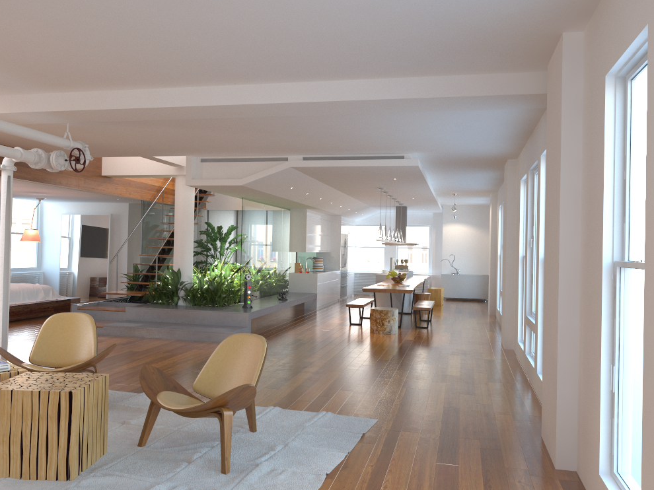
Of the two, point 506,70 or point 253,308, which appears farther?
point 253,308

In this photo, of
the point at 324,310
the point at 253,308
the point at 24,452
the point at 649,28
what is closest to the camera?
the point at 649,28

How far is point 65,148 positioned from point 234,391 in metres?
3.91

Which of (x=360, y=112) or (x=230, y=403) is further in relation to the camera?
(x=360, y=112)

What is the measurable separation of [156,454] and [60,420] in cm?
70

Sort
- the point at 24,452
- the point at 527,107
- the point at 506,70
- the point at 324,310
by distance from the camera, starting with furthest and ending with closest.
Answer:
the point at 324,310 > the point at 527,107 > the point at 506,70 > the point at 24,452

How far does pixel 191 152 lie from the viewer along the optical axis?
838 centimetres

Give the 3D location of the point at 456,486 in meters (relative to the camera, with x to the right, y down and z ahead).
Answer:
(0.76, 1.41, 3.43)

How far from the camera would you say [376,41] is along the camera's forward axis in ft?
13.1

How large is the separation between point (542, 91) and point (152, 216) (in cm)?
929

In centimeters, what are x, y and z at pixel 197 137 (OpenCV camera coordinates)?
(-159, -132, 715)

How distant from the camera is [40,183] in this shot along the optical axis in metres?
8.84

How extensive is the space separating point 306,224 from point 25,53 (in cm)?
906

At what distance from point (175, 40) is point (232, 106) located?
1.19 meters

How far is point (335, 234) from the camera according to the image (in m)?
15.7

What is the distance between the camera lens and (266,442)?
4093 millimetres

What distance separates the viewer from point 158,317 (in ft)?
30.5

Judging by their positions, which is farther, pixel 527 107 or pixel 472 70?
pixel 527 107

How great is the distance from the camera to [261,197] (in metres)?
10.4

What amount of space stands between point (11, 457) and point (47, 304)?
8195mm

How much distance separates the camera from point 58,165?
6196mm

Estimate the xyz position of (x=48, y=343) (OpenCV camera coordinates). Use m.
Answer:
(-2.46, 0.87, 5.20)

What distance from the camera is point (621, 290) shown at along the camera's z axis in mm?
3037
